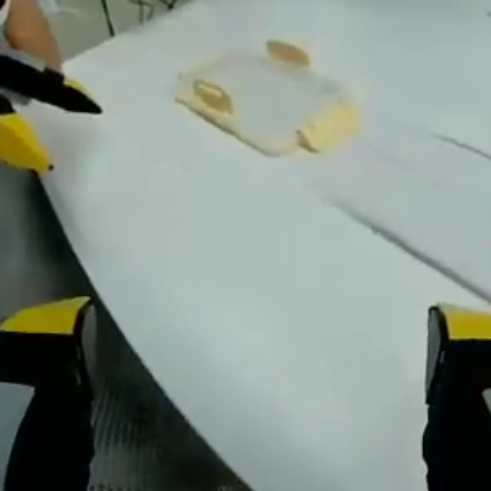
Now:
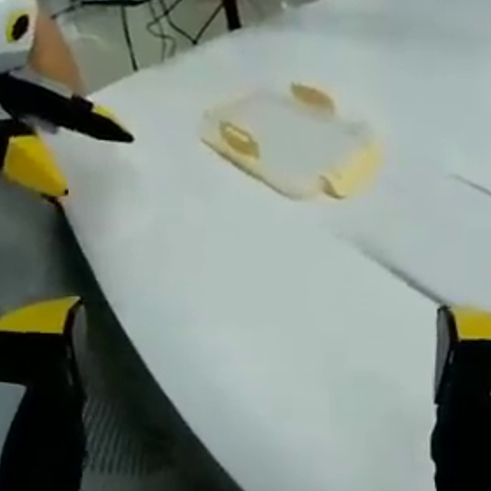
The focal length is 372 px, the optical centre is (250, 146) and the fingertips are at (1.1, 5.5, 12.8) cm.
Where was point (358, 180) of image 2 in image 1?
[335, 134]
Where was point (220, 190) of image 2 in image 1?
[195, 150]
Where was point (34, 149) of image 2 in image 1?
[17, 126]
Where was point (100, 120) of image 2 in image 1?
[71, 92]
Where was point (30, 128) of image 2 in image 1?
[9, 103]
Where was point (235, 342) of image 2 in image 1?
[213, 307]
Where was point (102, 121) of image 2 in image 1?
[73, 94]
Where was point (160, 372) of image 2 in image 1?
[139, 344]
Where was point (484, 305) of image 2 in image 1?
[474, 272]
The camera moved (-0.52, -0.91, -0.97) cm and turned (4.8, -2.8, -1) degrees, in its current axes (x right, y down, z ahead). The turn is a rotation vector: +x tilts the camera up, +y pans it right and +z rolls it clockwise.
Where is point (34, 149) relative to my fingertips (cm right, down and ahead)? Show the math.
In image 1: (17, 126)
Lens distortion: too large to triangulate
Depth by eye ≈ 21.1 cm
Right of the camera ≈ -13.9 cm
Down from the camera ≈ 0.2 cm
From the fingertips = (right, down, depth) − fingertips = (-13.9, 0.2, 21.1) − (1.1, 5.5, 12.8) = (-15.0, -5.3, 8.3) cm
Between the fingers? no
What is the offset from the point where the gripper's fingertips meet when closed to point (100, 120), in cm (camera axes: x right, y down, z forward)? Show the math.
In image 1: (71, 92)
Lens distortion: too large to triangulate
Depth by eye ≈ 31.1 cm
Right of the camera ≈ -13.2 cm
Down from the camera ≈ -2.4 cm
From the fingertips = (right, down, depth) − fingertips = (-13.2, -2.4, 31.1) − (1.1, 5.5, 12.8) = (-14.3, -7.9, 18.3) cm
Between the fingers? no
